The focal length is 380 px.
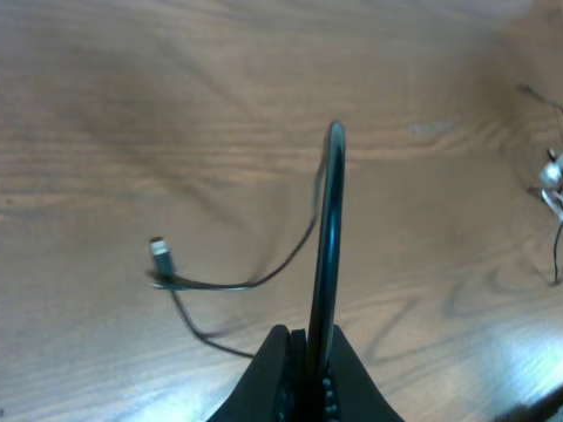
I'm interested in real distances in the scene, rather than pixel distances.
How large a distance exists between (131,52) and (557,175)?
2.307ft

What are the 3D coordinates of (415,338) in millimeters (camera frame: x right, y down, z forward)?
(167, 158, 462)

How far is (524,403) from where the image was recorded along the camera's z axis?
0.505 metres

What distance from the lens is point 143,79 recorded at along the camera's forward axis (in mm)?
406

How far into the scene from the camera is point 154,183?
38.7 centimetres

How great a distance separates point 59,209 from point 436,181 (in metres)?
0.460

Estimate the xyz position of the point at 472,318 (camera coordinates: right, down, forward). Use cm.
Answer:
(26.1, 14.7, 50.3)

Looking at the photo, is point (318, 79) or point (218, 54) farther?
point (318, 79)

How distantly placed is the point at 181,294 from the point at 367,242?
22.7 cm

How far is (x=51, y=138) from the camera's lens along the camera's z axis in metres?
0.362

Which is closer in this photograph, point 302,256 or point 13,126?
point 13,126

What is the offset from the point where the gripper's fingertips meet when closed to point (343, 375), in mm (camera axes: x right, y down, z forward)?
(6, -4, -27)

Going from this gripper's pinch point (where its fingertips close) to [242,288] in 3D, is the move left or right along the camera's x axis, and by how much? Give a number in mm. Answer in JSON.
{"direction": "left", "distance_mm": 45}

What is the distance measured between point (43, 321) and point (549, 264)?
26.97 inches

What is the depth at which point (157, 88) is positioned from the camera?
41.0 centimetres

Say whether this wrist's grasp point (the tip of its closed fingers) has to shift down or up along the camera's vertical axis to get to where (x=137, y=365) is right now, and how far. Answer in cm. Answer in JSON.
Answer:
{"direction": "down", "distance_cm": 10.4}

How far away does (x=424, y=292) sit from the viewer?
48.2 cm

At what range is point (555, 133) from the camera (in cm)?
67.5

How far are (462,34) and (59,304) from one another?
0.695 metres

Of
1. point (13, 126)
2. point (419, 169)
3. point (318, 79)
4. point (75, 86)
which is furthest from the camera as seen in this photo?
point (419, 169)

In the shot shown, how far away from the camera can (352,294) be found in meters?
0.442

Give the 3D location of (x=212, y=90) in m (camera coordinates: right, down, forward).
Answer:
(-0.076, -0.135, 0.433)

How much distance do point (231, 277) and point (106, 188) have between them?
147mm

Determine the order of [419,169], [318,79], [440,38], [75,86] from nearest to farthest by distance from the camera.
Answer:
[75,86]
[318,79]
[419,169]
[440,38]

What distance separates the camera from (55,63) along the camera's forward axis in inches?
14.87

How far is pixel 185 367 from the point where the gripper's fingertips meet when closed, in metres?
0.304
